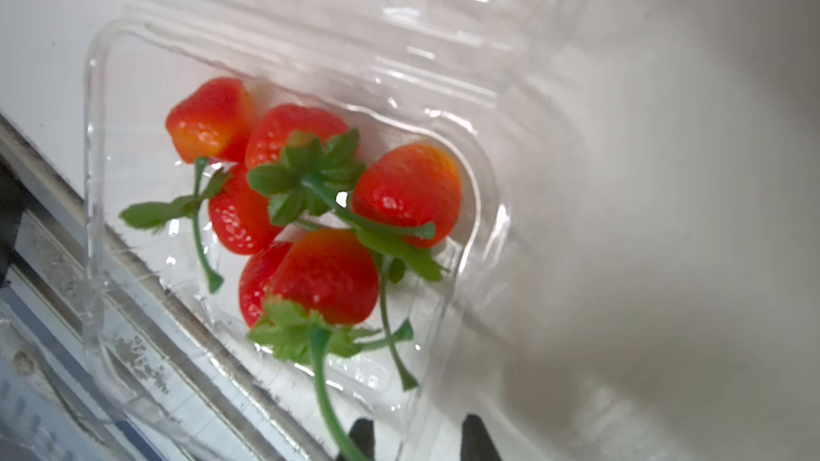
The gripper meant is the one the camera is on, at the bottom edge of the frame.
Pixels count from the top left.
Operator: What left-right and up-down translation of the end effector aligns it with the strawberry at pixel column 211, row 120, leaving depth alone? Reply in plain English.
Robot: You'd go 2.0 inches left and 2.6 inches up.
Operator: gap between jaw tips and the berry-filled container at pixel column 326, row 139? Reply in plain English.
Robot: Estimated at 2.8 inches.
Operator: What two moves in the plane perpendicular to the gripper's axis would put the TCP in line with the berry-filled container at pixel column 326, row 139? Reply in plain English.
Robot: It's 0.7 inches left and 2.5 inches up.
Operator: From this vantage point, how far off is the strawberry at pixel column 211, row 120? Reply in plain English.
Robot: Estimated at 3.9 inches.
